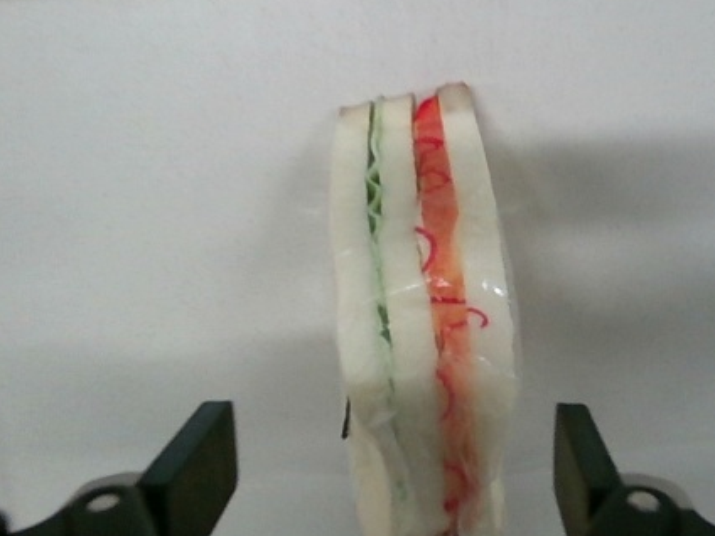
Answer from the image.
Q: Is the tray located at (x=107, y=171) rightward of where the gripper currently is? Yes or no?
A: no
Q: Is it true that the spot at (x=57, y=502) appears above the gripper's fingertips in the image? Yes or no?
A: No.
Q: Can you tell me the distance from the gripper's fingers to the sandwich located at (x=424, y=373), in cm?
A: It measures 1.5 cm.
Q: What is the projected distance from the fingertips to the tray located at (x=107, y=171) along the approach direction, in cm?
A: 8.2 cm forward.
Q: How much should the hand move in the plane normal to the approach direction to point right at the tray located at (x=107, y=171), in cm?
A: You'd move 11.0 cm left and 5.5 cm up.
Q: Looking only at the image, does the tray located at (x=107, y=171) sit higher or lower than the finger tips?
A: The tray located at (x=107, y=171) is higher in the image.
